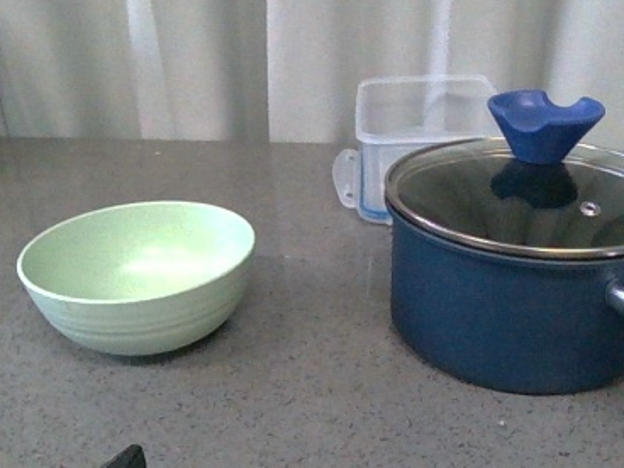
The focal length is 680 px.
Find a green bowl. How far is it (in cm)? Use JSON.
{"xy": [131, 278], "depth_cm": 43.8}
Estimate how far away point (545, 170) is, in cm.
35.6
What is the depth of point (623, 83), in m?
0.684
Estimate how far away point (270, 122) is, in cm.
73.6
